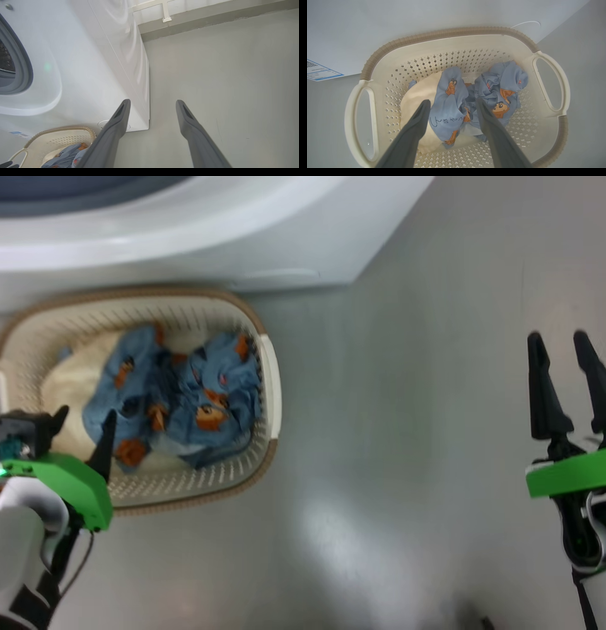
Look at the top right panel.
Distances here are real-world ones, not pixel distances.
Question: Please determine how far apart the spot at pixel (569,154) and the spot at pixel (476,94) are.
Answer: 29 centimeters

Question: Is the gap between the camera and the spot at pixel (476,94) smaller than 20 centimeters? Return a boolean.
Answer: false

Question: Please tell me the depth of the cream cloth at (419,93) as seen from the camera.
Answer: 22 centimeters

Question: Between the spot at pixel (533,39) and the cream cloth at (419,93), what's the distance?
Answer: 30 centimeters

